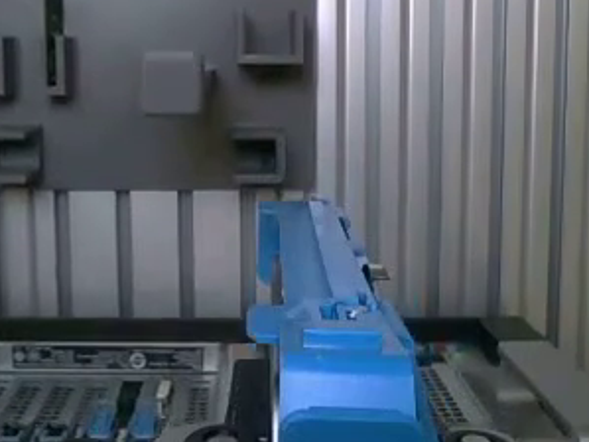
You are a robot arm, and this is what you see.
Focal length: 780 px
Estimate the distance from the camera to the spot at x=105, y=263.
49.0 cm
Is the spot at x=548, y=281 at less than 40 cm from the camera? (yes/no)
no
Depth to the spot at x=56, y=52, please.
45.2 cm
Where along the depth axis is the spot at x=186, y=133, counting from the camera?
47.5 cm
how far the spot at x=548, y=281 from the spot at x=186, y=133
24.9 cm
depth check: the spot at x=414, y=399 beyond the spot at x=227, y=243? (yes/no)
no
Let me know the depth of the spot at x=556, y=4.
48.9 cm
